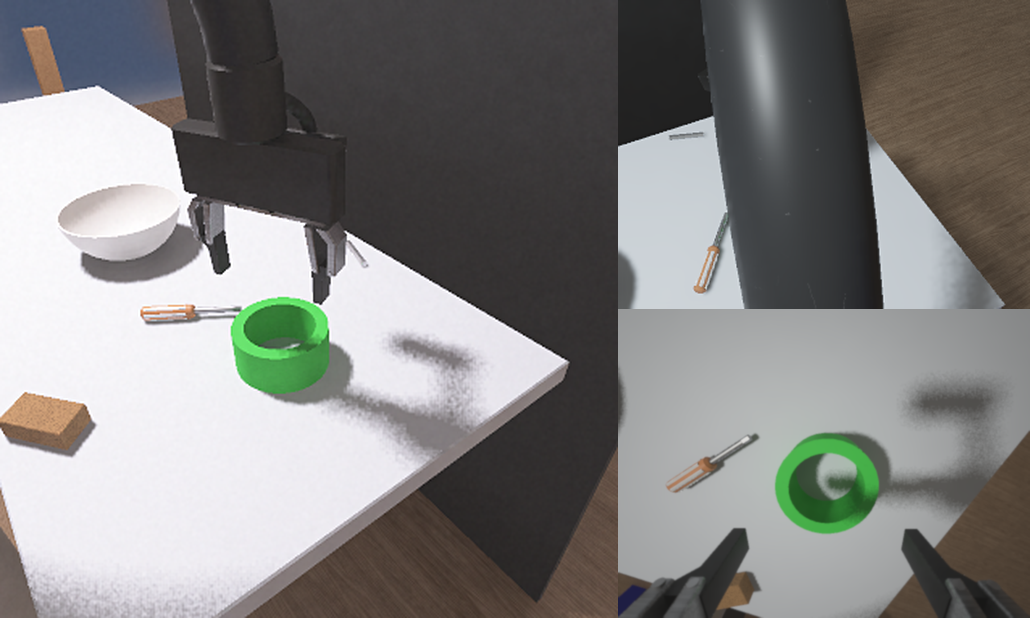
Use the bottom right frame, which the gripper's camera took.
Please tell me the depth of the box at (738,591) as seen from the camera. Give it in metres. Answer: Depth: 0.242 m.
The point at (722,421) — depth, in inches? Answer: Around 7.7 in.
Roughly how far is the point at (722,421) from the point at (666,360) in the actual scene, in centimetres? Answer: Approximately 7.8 cm.
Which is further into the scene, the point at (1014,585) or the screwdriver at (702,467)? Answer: The point at (1014,585) is further.
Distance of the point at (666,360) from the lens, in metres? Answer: Somewhere near 0.178 m.
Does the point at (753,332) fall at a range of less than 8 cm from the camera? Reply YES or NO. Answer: NO
